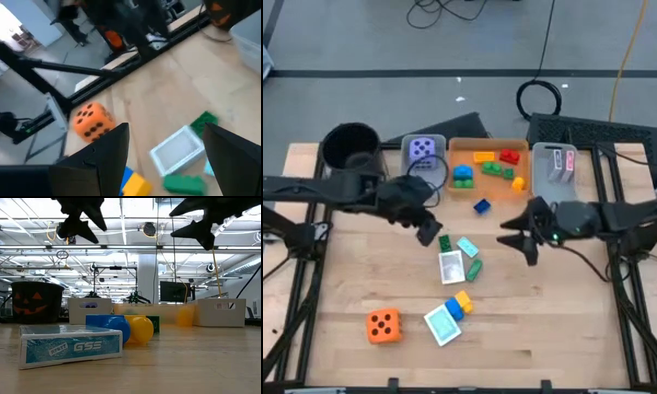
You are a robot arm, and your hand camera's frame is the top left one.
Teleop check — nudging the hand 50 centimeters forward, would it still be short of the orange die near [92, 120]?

no

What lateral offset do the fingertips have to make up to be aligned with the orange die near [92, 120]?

left 14.6 centimeters

